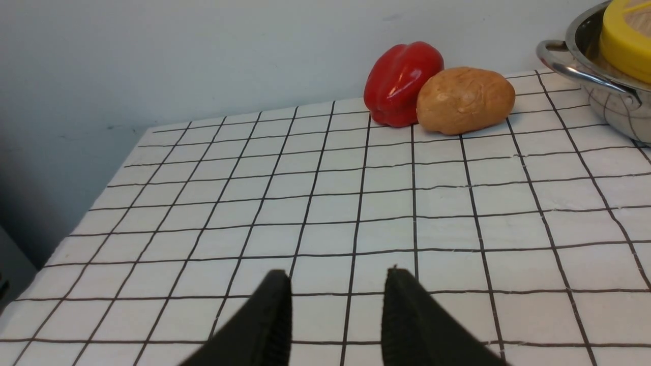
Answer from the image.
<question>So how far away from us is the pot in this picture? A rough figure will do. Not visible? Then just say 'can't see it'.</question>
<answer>0.37 m</answer>
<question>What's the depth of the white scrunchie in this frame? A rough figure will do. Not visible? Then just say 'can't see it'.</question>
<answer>can't see it</answer>
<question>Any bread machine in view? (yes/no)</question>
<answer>no</answer>
